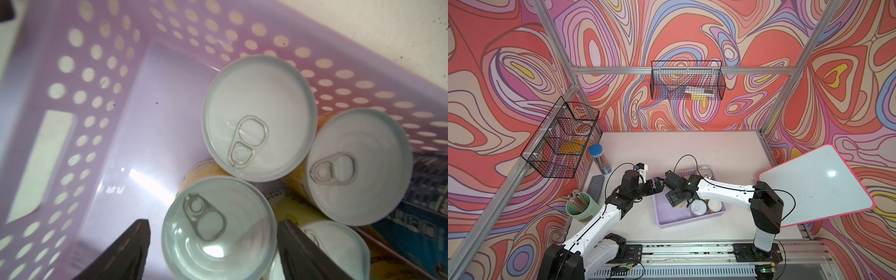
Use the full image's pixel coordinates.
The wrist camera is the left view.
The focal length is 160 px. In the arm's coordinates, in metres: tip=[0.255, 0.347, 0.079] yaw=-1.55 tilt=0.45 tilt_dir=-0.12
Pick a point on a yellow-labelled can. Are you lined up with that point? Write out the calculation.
Yellow-labelled can: at (218, 227)
Going straight down, the gripper lands at: (216, 223)
Gap right in the picture ≈ 0.002 m
Gap up in the picture ≈ -0.003 m
Picture right, in the arm's axes = (cos(yaw), sin(yaw)) = (cos(-1.55), sin(-1.55)) = (0.021, -1.000)
Picture up, in the arm's axes = (-sin(yaw), cos(yaw)) = (1.000, 0.021)
Move = gap right · picture right + gap up · picture up = 0.002 · (0.021, -1.000) + (-0.003) · (1.000, 0.021) = (-0.003, -0.002) m
Target = tip + move = (0.255, 0.347) + (-0.003, -0.002) = (0.252, 0.345) m
Length of the move = √((-0.003)² + (-0.002)²) = 0.004 m
Lined up (within 0.02 m)? 0.004 < 0.02, so yes
